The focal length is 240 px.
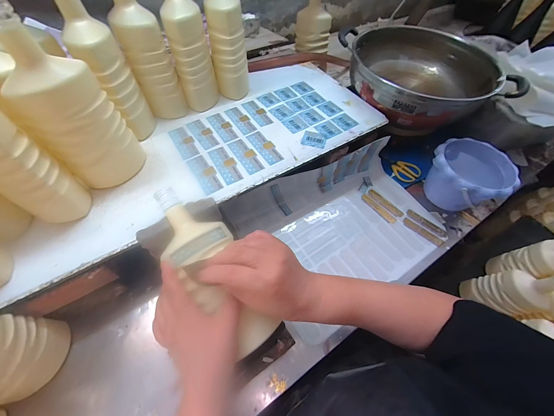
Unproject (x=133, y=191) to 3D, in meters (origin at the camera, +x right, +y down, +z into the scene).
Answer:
(-0.247, -0.028, 0.409)

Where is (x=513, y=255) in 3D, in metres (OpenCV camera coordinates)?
(0.689, 0.138, 0.693)

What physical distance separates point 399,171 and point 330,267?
0.331 metres

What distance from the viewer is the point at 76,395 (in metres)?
0.361

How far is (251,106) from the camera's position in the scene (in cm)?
54.4

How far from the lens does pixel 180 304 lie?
29.6 cm

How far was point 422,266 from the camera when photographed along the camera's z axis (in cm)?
48.5

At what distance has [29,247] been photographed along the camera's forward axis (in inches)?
13.79

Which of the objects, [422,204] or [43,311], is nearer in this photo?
[43,311]

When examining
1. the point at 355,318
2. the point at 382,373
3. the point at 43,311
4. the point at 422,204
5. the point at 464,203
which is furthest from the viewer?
the point at 422,204

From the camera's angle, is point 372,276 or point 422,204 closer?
point 372,276

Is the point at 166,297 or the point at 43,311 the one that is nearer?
the point at 166,297

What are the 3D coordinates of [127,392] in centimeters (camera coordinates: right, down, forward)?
(-22.8, 28.1, 36.1)

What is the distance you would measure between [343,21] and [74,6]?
3.447 ft

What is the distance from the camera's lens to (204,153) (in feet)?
1.514

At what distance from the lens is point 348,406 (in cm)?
23.6

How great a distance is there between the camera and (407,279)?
0.467 m

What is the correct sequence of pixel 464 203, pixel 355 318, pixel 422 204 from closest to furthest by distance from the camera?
pixel 355 318 < pixel 464 203 < pixel 422 204

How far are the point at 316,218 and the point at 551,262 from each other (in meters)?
0.621

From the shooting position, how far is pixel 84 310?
413 mm

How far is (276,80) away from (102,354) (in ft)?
2.168

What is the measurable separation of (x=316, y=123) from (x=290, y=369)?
0.464 m

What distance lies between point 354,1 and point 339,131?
84.4 centimetres
